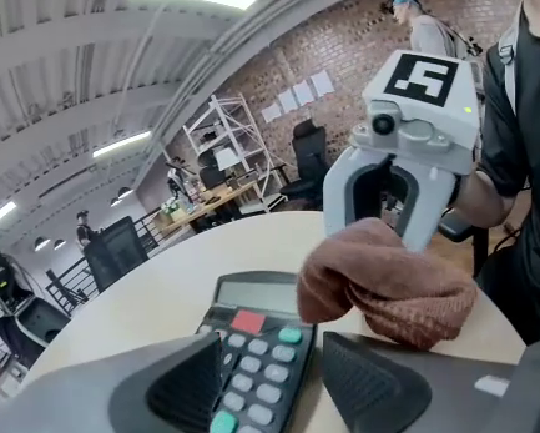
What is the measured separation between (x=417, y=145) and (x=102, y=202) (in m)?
6.022

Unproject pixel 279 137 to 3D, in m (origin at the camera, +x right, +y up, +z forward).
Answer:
(0.156, 1.248, 2.912)

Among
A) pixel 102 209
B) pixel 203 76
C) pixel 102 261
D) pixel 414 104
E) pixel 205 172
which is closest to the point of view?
pixel 414 104

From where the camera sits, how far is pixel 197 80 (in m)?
2.892

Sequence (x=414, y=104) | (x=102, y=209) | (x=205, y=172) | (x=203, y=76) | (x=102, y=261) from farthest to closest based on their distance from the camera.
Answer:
(x=102, y=209) → (x=203, y=76) → (x=205, y=172) → (x=102, y=261) → (x=414, y=104)

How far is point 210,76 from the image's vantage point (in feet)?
9.793

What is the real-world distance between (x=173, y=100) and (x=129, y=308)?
3.949 meters

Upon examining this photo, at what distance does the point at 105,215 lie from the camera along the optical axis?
13.533ft

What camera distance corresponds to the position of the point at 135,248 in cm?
104.0

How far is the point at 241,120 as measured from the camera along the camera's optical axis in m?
3.072

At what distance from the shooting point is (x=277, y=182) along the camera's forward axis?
3.168 metres

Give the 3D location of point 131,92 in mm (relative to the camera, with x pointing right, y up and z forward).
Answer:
(-2316, 2182, 2530)

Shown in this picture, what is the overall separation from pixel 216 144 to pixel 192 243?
268.2cm

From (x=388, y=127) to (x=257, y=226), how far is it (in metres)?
0.375

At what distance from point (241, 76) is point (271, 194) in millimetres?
2016

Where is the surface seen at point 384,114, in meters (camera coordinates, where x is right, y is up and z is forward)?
(0.090, 0.083, 0.129)

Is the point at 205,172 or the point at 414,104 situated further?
the point at 205,172

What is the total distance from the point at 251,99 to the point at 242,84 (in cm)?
30.5

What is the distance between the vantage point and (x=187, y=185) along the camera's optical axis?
1.924 meters

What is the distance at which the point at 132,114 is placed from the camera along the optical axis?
3.076 meters

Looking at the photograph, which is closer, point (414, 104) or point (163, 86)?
point (414, 104)

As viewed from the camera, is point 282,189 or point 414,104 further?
point 282,189

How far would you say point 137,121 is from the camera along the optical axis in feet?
11.292
